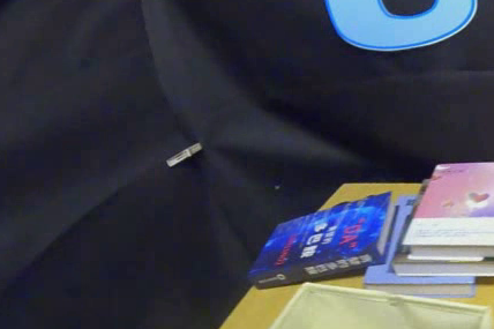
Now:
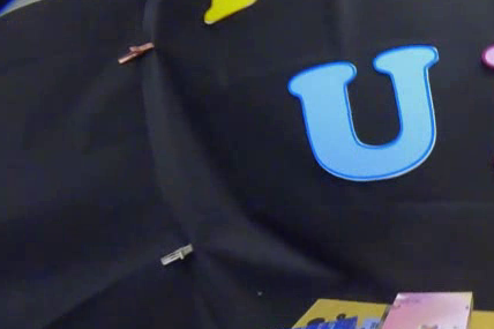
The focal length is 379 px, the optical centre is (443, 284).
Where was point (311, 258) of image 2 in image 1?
[334, 143]
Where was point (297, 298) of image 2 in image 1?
[319, 189]
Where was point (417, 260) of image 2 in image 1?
[457, 137]
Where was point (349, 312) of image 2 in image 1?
[380, 191]
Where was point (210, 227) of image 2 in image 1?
[220, 124]
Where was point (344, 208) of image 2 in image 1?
[372, 82]
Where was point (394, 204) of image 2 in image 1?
[430, 76]
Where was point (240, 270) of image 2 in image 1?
[255, 167]
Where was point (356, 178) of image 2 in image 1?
[385, 49]
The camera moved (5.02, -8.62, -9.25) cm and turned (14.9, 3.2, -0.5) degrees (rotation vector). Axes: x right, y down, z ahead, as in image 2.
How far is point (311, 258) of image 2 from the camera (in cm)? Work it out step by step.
Same point in image 1: (334, 143)
Lens distortion: too large to triangulate
Estimated depth ≈ 101.8 cm
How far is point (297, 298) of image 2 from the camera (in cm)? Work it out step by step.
Same point in image 1: (319, 189)
Lens distortion: too large to triangulate
Estimated depth ≈ 109.9 cm
